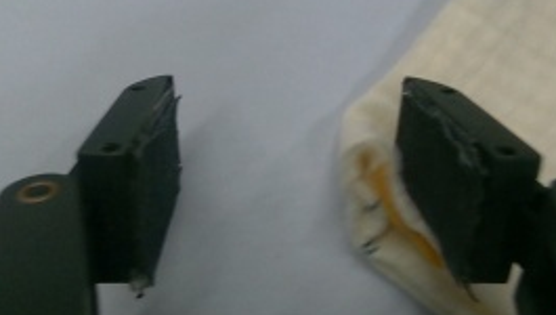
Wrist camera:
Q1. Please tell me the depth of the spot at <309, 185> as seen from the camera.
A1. Approximately 11.3 centimeters

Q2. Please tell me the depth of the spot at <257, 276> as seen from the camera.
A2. Approximately 10.3 centimeters

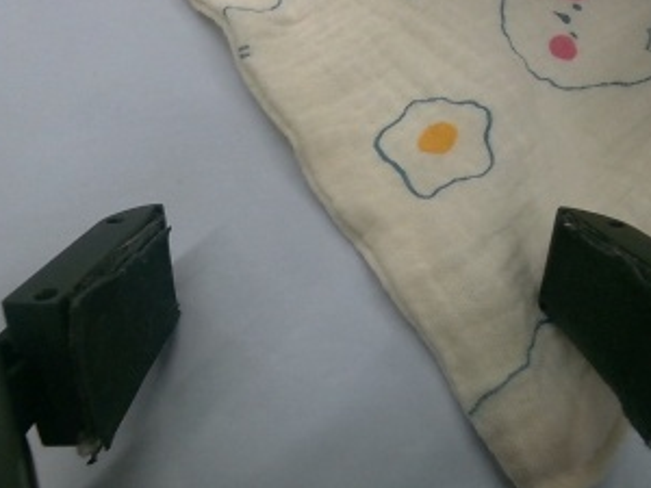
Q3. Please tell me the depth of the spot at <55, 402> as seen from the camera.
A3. Approximately 6.1 centimeters

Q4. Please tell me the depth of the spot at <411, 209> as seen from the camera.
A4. Approximately 11.2 centimeters

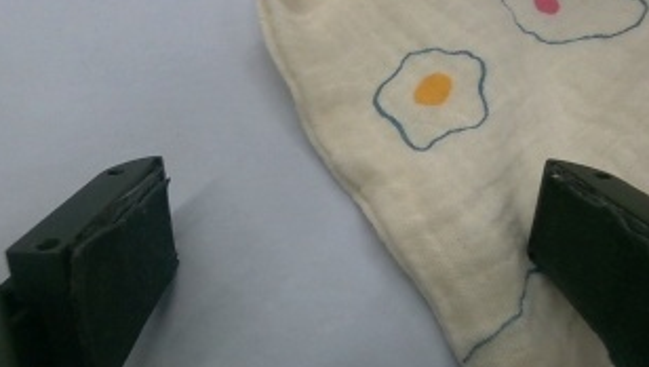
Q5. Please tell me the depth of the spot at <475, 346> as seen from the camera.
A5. Approximately 9.4 centimeters

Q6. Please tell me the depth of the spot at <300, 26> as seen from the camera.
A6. Approximately 12.6 centimeters

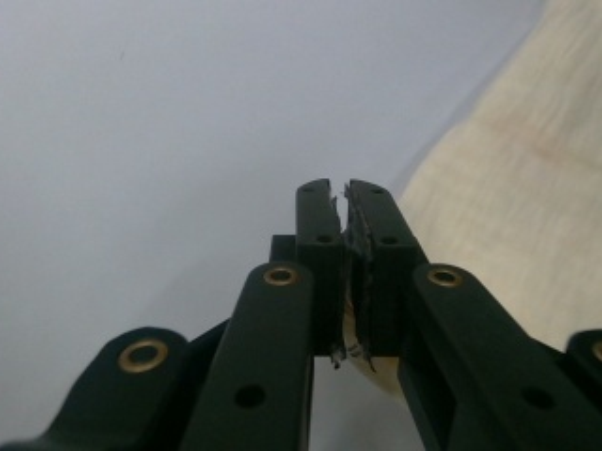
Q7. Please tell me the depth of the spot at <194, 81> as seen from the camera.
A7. Approximately 21.3 centimeters

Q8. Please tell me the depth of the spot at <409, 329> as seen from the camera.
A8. Approximately 8.2 centimeters

